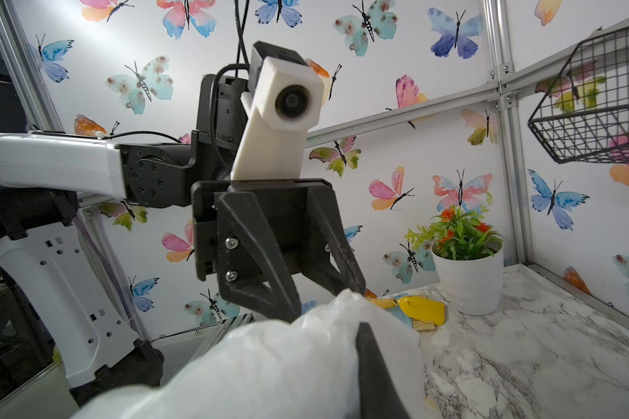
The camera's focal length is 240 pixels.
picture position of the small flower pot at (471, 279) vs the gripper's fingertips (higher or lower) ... higher
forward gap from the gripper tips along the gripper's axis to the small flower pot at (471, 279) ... 0.266 meters
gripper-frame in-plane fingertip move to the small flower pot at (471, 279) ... right: 0.227 meters and down: 0.221 meters
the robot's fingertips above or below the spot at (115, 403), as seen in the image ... above
